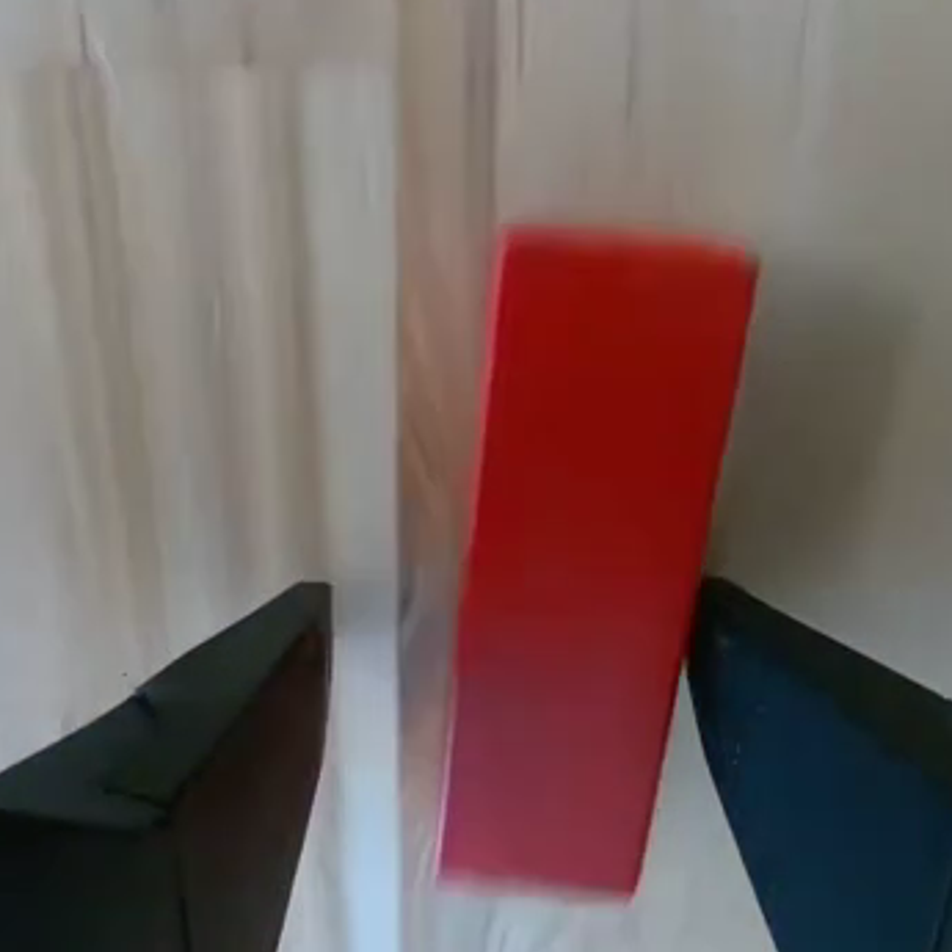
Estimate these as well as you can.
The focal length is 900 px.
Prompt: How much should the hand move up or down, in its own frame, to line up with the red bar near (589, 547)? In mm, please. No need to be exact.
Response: Up by 18 mm.

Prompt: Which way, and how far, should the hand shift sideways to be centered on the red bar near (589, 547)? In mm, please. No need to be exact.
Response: Right by 5 mm.

